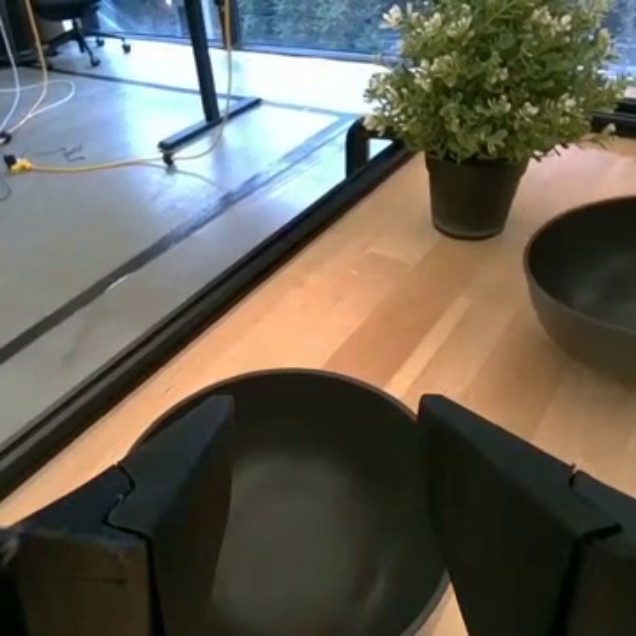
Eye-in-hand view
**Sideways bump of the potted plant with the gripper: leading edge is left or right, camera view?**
right

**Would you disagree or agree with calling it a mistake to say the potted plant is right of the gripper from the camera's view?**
disagree

